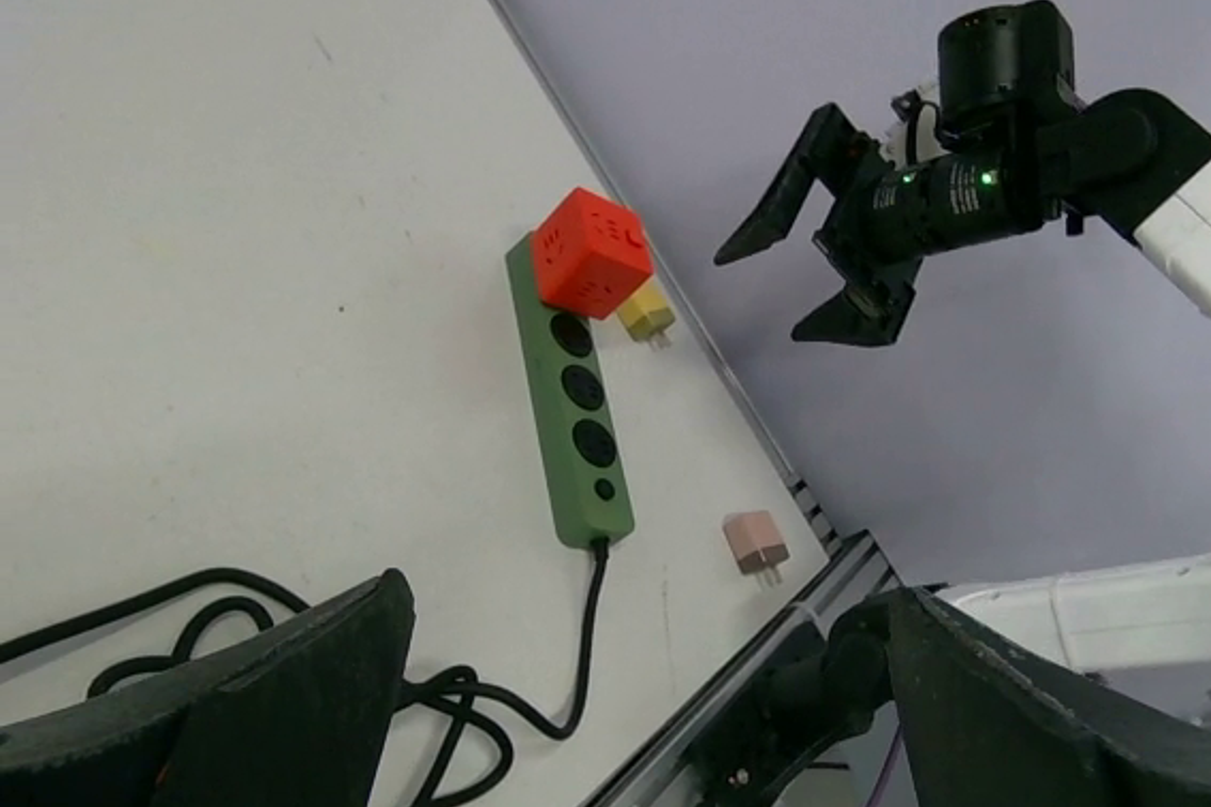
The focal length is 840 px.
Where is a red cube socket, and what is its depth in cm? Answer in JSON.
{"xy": [590, 255], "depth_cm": 55.5}
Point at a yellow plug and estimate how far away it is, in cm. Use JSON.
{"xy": [648, 312], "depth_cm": 70.1}
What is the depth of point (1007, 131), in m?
0.451
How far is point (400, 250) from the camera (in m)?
0.560
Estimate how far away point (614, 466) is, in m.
0.574
